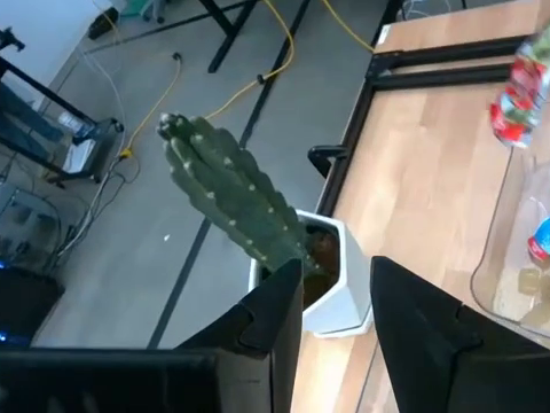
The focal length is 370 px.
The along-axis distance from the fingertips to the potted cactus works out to 229 millimeters.
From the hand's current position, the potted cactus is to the left.
